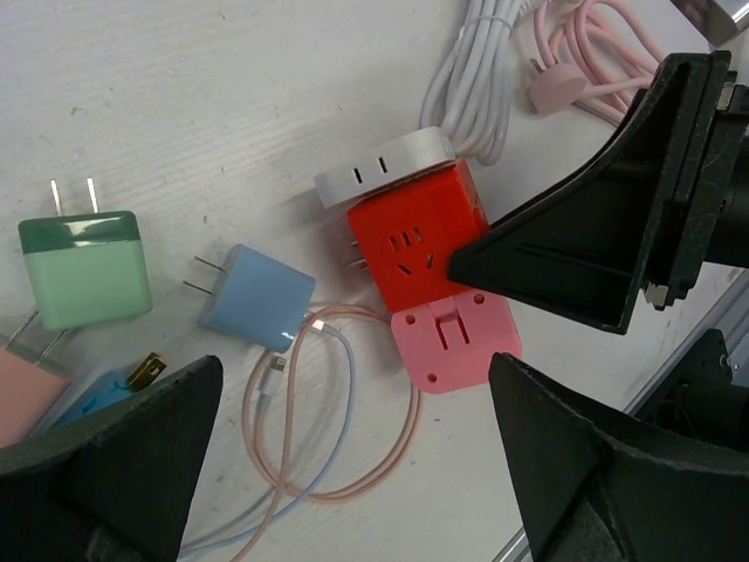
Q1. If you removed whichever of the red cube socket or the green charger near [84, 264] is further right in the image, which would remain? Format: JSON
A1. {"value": "the green charger"}

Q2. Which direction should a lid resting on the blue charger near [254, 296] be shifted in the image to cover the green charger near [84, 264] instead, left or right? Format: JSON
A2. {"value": "left"}

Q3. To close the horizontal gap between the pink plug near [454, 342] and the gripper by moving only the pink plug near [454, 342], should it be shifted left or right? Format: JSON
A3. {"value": "left"}

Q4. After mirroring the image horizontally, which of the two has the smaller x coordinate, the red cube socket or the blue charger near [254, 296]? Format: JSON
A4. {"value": "the red cube socket"}

